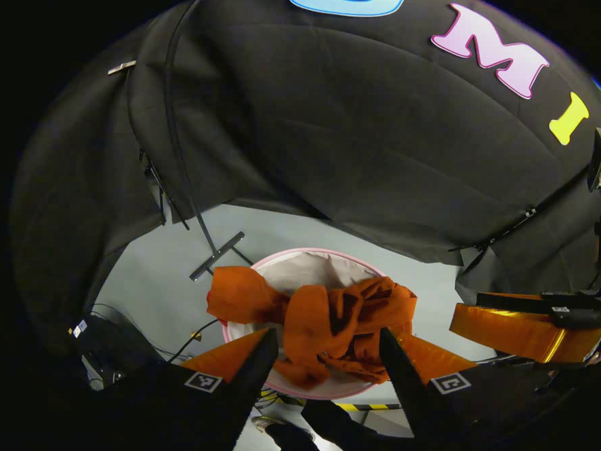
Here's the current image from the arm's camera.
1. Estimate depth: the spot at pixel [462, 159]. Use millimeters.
Somewhere near 462 millimeters.
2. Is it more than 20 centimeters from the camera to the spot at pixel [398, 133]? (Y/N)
Y
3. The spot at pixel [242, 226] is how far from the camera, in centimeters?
Approximately 95.2 centimeters.
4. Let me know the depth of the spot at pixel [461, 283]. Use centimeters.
78.4 centimeters or so.
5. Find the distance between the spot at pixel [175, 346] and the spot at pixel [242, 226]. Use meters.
I get 0.678 meters.
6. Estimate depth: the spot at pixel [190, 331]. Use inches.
About 27.4 inches.
